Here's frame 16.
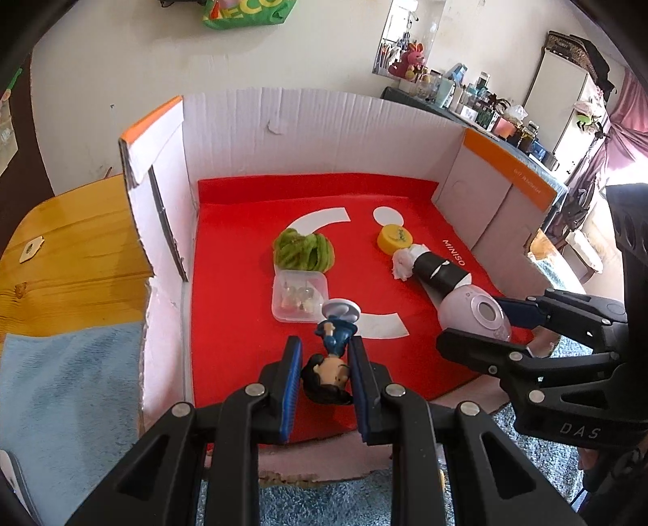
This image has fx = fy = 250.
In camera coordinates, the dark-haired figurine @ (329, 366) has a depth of 10.4 cm.
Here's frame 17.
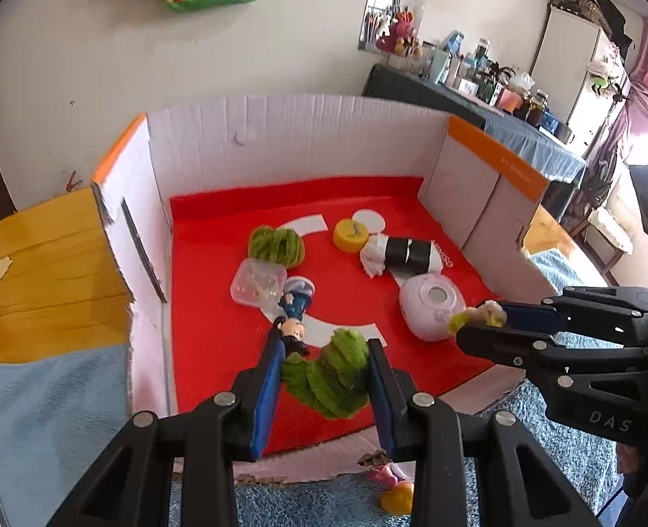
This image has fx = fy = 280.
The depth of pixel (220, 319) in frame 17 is 17.2 cm.
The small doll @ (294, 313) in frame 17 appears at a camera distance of 16.7 cm.
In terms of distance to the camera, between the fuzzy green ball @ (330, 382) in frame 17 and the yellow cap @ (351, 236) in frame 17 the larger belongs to the yellow cap.
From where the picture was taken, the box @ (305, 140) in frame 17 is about 22.1 cm away.
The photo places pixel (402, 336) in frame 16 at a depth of 15.3 cm.
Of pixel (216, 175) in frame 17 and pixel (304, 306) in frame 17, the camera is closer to pixel (304, 306) in frame 17.
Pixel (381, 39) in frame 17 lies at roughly 95.4 cm from the camera.
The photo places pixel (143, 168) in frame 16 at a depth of 7.7 cm.
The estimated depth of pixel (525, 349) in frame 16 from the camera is 8.6 cm.
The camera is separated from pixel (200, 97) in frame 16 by 12.8 cm.
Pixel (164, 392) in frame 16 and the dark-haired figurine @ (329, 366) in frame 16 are 7.6 cm apart.
